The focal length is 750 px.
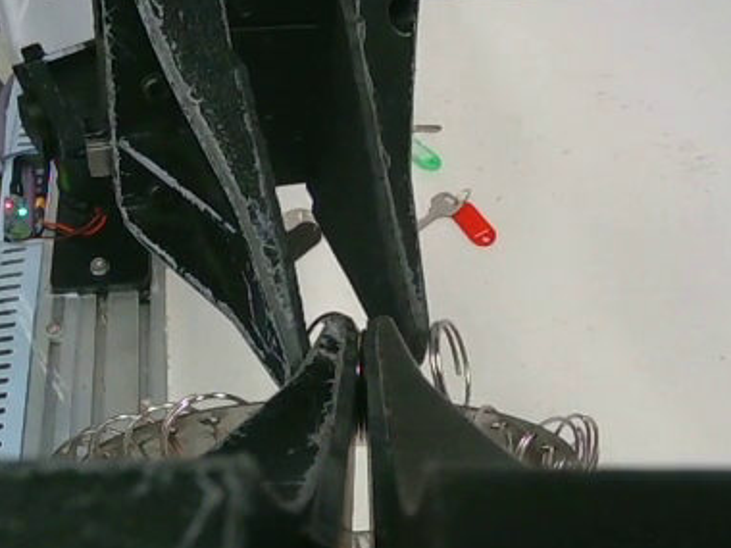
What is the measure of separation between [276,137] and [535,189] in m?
0.464

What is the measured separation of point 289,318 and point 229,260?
0.101ft

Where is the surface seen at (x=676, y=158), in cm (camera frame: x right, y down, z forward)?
(28.2, -10.5, 67.2)

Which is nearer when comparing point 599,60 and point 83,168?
point 83,168

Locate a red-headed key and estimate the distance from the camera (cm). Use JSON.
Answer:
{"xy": [472, 224], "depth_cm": 60.3}

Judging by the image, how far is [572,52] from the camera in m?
0.751

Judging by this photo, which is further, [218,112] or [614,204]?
[614,204]

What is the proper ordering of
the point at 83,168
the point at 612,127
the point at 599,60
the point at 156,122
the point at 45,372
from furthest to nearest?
1. the point at 599,60
2. the point at 612,127
3. the point at 83,168
4. the point at 45,372
5. the point at 156,122

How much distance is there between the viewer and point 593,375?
1.746ft

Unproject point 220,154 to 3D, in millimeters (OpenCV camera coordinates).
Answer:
(-30, -25, 156)

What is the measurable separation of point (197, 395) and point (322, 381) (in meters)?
0.411

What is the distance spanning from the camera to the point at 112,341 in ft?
1.710

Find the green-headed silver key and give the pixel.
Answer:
(426, 158)

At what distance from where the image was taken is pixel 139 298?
21.43 inches

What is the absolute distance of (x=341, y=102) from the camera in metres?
0.179

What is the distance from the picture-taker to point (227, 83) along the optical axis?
0.517 ft

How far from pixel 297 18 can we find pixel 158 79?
0.038m

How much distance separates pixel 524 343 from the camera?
54.4cm

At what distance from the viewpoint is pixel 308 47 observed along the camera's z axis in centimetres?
19.0
